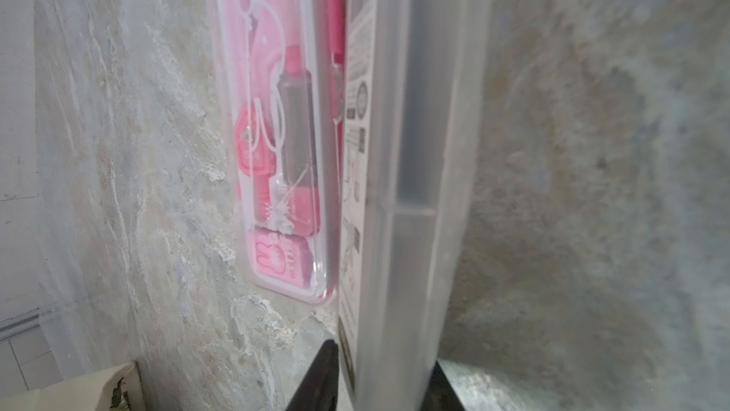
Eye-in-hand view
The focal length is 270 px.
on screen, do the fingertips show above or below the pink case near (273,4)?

below

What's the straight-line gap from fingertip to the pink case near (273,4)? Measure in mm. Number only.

112

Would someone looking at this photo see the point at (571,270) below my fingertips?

no

